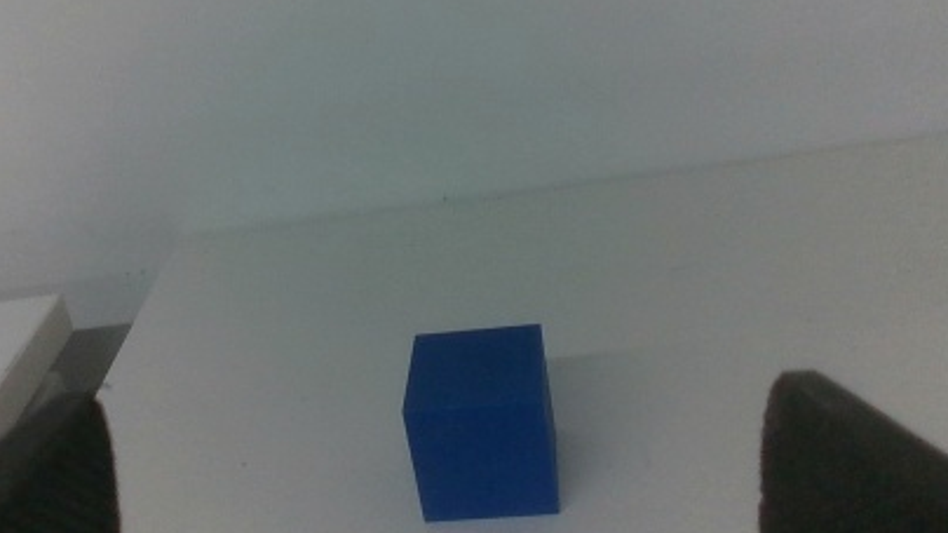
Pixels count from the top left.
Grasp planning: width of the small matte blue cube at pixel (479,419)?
51 millimetres
